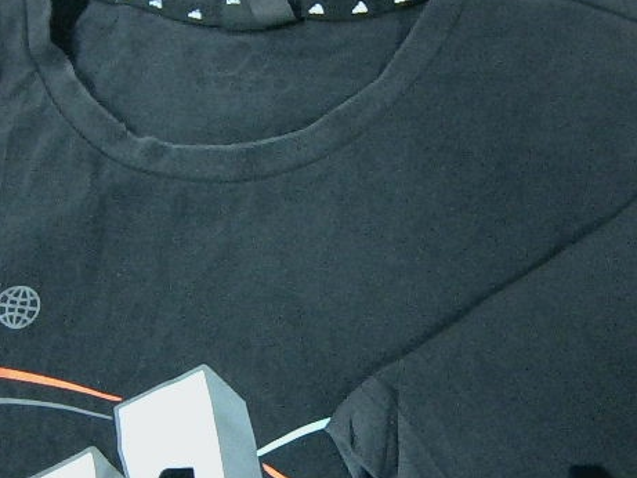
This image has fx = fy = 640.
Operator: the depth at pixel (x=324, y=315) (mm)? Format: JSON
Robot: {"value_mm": 243}
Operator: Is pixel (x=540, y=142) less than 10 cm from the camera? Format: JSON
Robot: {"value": false}
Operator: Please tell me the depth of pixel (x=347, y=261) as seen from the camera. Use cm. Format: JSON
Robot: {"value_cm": 24.8}
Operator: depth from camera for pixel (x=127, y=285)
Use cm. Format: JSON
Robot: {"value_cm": 26.2}
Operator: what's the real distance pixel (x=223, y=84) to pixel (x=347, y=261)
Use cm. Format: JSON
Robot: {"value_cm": 10.3}
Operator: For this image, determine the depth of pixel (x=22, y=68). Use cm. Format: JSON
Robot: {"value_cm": 31.1}
